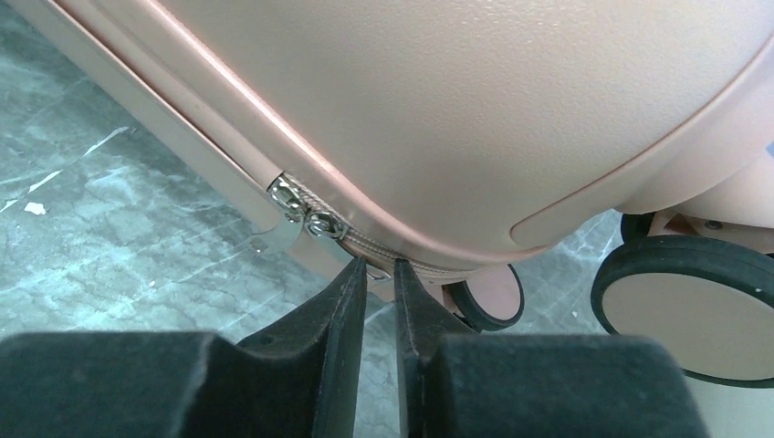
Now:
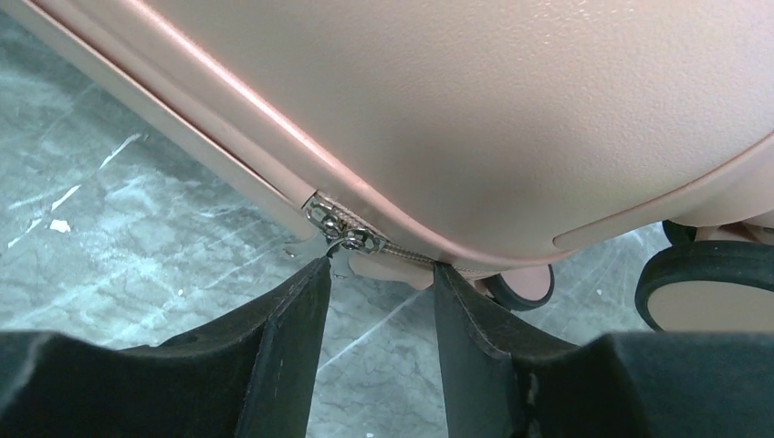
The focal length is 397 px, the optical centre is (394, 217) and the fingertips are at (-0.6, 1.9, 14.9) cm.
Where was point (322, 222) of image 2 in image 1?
[287, 204]
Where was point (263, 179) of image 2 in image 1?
[232, 159]
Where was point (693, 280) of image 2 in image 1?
[639, 273]
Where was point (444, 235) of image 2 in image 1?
[405, 222]
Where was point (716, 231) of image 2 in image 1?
[663, 229]
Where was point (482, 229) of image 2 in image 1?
[441, 217]
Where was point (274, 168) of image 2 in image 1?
[244, 149]
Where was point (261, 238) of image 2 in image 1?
[240, 236]
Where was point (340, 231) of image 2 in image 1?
[305, 214]
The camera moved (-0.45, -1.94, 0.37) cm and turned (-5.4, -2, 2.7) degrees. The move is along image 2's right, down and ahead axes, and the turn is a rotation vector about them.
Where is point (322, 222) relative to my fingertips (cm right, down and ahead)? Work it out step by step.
Same point in image 1: (287, 204)
Lens distortion: small
Without the rotation = (287, 204) rotated by (5.4, 2, -2.7) degrees = (300, 171)
Disparity in y = 171 - 222 = -51 px
Pixels from centre = 171 - 217 = -46 px
Depth = (focal length * move down - pixels from centre * move ahead) / disparity = (397 * (-1.94) - (-46) * 0.37) / (-51) = (-770.18 - (-17.02)) / (-51) = -753.16 / (-51) = 14.8 cm
Right of the camera = (x - centre x) * depth / focal length = (322 - 394) * 14.8 / 397 = -2.7 cm
Down from the camera = (y - centre y) * depth / focal length = (222 - 217) * 14.8 / 397 = 0.2 cm
From the fingertips = (right, down, depth) - fingertips = (-2.7, 0.2, 14.8) - (-0.6, 1.9, 14.9) = (-2.1, -1.7, -0.1) cm
Between the fingers? maybe
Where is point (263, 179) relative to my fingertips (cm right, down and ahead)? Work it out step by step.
Same point in image 1: (232, 159)
Lens distortion: small
Without the rotation = (232, 159) rotated by (5.4, 2, -2.7) degrees = (242, 129)
Disparity in y = 129 - 179 = -50 px
Pixels from centre = 129 - 217 = -88 px
Depth = (focal length * move down - pixels from centre * move ahead) / disparity = (397 * (-1.94) - (-88) * 0.37) / (-50) = (-770.18 - (-32.56)) / (-50) = -737.62 / (-50) = 14.8 cm
Right of the camera = (x - centre x) * depth / focal length = (263 - 394) * 14.8 / 397 = -4.9 cm
Down from the camera = (y - centre y) * depth / focal length = (179 - 217) * 14.8 / 397 = -1.4 cm
From the fingertips = (right, down, depth) - fingertips = (-4.9, -1.4, 14.8) - (-0.6, 1.9, 14.9) = (-4.3, -3.3, -0.1) cm
Between the fingers? no
